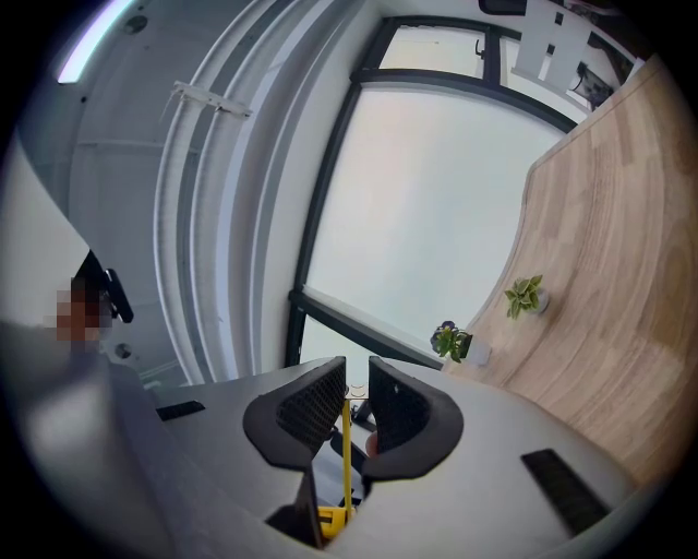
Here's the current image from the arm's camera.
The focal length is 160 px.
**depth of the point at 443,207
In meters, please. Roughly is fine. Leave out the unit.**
0.78

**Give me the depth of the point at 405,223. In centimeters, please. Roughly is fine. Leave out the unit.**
88

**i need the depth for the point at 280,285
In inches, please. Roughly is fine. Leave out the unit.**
42

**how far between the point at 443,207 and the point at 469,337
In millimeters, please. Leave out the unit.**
703

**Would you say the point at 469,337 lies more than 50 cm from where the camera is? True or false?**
False

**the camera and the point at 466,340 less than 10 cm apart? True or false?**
False

